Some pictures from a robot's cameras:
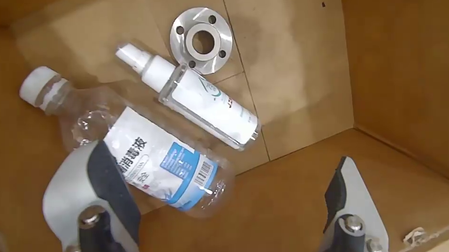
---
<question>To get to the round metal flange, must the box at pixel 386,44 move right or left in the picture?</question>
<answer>left</answer>
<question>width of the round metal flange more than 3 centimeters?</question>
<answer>yes</answer>
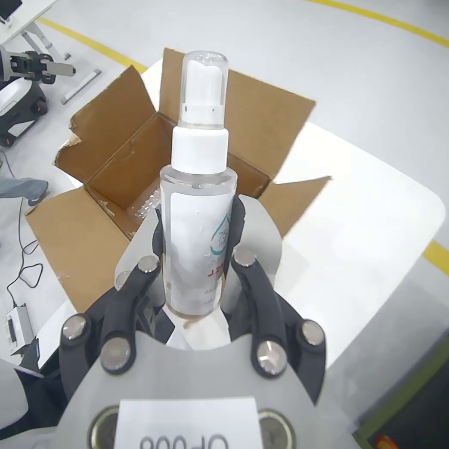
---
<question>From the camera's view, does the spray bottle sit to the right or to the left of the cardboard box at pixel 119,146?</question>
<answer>right</answer>
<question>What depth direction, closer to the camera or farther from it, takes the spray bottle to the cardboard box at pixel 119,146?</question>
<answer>farther</answer>
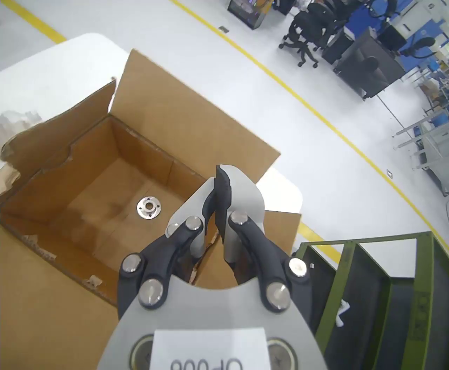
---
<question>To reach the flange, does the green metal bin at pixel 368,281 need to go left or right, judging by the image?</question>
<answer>left</answer>
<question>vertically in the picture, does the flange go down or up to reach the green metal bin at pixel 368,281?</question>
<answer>down</answer>
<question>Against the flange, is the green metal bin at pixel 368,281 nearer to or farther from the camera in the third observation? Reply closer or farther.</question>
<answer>farther</answer>
